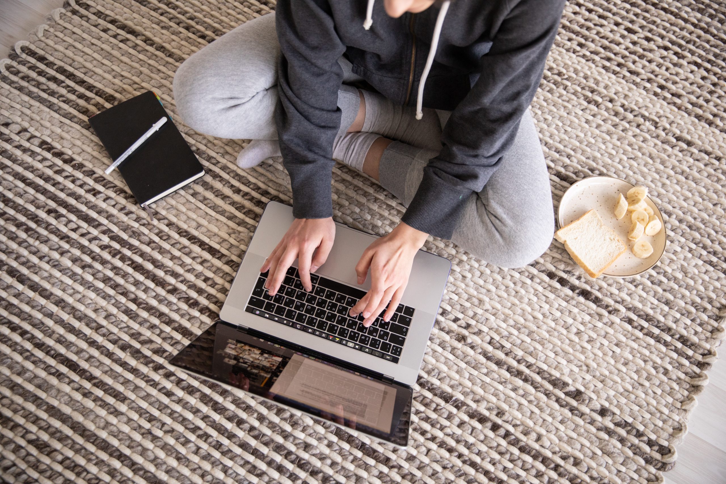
Could you tell me the width of the black notebook?
about 0.134 m
Width of the hoodie sleeve cuff near (436, 207) please.
about 0.086 m
Estimate the speckled plate near (605, 207)'s real width, not how big it looks in the image.
about 0.218 m
